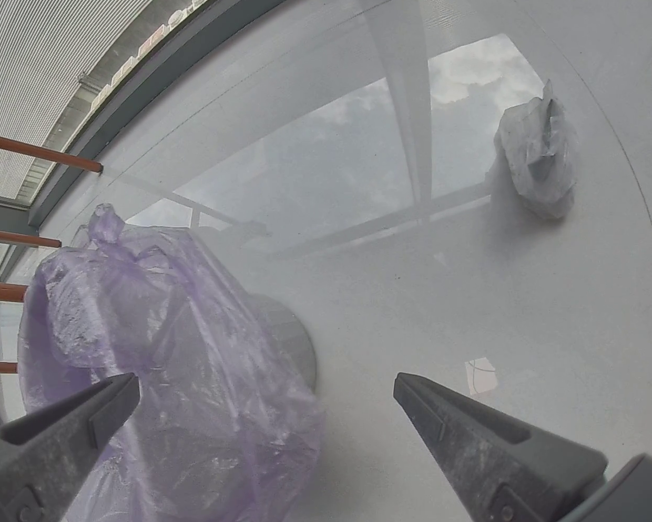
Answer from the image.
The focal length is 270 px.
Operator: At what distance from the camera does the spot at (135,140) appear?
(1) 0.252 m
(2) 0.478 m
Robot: 2
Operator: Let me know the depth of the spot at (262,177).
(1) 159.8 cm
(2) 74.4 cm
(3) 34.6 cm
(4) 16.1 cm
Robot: 3
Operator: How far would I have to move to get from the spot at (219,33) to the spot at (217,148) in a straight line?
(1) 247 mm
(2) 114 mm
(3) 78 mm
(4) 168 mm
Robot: 1
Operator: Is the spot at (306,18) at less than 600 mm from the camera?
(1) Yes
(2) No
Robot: 1
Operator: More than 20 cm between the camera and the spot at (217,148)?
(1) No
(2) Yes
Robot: 2
